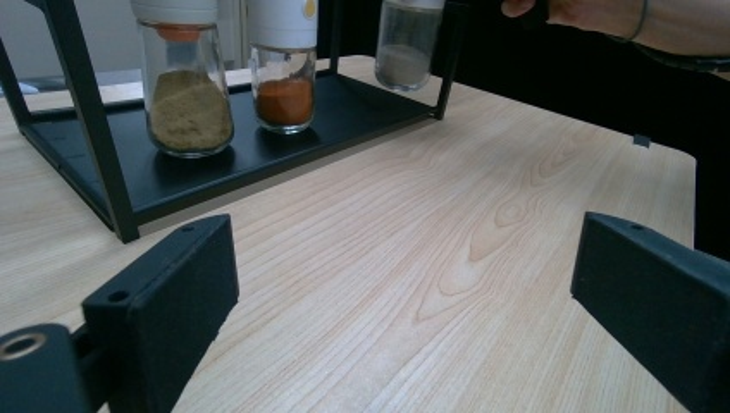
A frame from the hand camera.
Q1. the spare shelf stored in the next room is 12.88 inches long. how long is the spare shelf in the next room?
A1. the spare shelf is 12.88 inches long.

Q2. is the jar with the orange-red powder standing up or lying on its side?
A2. it's standing upright on the rack.

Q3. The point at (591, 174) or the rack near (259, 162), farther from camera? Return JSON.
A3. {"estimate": "point at (591, 174)"}

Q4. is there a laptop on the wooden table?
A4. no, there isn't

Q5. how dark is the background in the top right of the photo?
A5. it's almost completely black back there.

